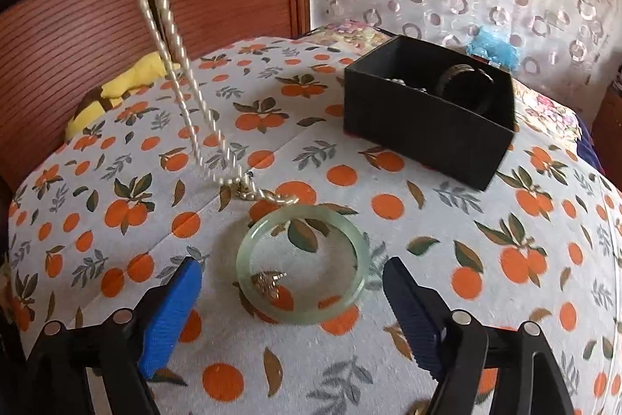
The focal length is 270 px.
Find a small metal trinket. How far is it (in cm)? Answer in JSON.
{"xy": [265, 280], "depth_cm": 13.9}
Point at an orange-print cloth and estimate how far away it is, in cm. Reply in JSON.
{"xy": [233, 380], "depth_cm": 10.5}
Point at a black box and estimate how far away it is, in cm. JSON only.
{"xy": [464, 144], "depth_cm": 15.3}
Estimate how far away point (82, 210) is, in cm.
18.3
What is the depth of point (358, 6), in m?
1.735
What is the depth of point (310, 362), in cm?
11.0
